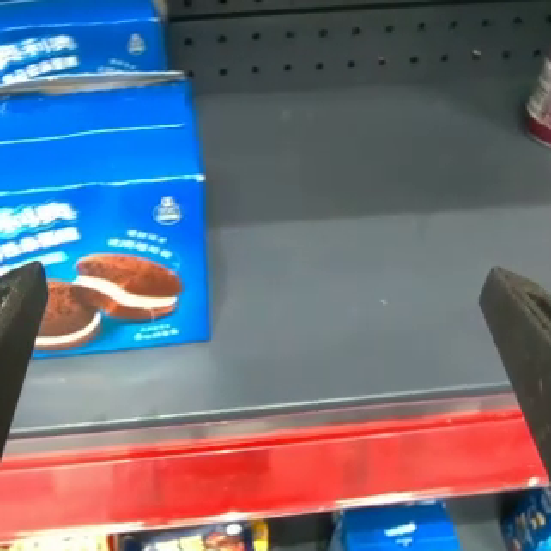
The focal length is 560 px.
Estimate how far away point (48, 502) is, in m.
0.223
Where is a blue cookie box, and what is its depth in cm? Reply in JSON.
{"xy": [66, 205], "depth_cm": 19.0}
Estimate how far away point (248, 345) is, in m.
0.248
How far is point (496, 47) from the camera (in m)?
0.407
